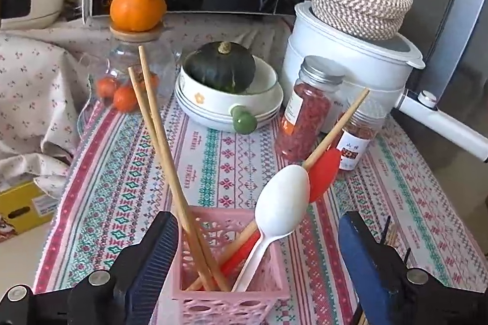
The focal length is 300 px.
1. Measure the straight-line distance from the squash at pixel <223, 67> to the pink basket at pixel <204, 310>. Answer in a sentence.
The real-world distance between the squash at pixel <223, 67> and the pink basket at pixel <204, 310> is approximately 32.4 cm.
2. I'd like the distance from the camera to the pink basket at pixel <204, 310>. Answer in a sentence.
The range from the camera to the pink basket at pixel <204, 310> is 19.3 cm.
3. Determine the length of the squash at pixel <223, 67>. Answer in a sentence.
The estimated length of the squash at pixel <223, 67> is 10.6 cm.
